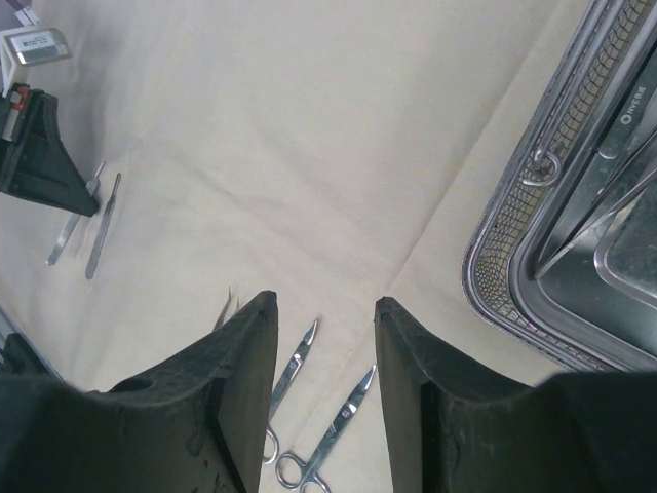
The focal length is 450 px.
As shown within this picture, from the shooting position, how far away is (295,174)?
34.2 centimetres

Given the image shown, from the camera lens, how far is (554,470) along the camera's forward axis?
36mm

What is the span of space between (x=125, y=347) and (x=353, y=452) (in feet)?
0.873

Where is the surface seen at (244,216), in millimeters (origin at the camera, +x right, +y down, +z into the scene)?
(-69, -25, 368)

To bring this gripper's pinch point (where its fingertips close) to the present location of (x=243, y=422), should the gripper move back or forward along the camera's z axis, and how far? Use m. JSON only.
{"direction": "back", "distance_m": 0.059}

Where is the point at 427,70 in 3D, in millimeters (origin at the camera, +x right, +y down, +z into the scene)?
(64, -114, 288)

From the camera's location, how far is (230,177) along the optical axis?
37.6cm

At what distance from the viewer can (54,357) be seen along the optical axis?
52.6 centimetres

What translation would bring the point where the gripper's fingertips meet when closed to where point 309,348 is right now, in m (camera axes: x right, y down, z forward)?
(-0.013, 0.058, 0.189)

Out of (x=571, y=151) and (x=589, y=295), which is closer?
(x=571, y=151)

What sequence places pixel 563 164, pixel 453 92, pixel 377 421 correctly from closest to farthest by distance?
pixel 563 164
pixel 453 92
pixel 377 421

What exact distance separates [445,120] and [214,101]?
0.206 metres

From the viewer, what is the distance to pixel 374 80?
307 millimetres

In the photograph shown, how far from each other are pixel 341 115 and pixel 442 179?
9.0 centimetres

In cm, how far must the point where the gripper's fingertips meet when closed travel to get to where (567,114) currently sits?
13.6

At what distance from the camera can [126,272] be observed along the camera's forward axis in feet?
1.476

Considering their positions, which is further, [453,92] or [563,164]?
[453,92]

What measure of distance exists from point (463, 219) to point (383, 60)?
0.402 feet

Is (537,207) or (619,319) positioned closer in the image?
(537,207)

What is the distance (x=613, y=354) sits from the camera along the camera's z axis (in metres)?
0.208

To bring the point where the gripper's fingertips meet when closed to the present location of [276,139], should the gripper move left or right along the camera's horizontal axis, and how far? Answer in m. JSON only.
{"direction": "left", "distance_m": 0.039}

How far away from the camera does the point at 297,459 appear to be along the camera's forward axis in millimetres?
344

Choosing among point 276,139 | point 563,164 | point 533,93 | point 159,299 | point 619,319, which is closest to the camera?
point 563,164

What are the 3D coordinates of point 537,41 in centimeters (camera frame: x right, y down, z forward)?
(12.1, -11.8, 25.4)

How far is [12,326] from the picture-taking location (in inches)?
22.68

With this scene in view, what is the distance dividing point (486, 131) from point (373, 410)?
0.656 feet

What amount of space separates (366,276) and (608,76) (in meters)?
0.180
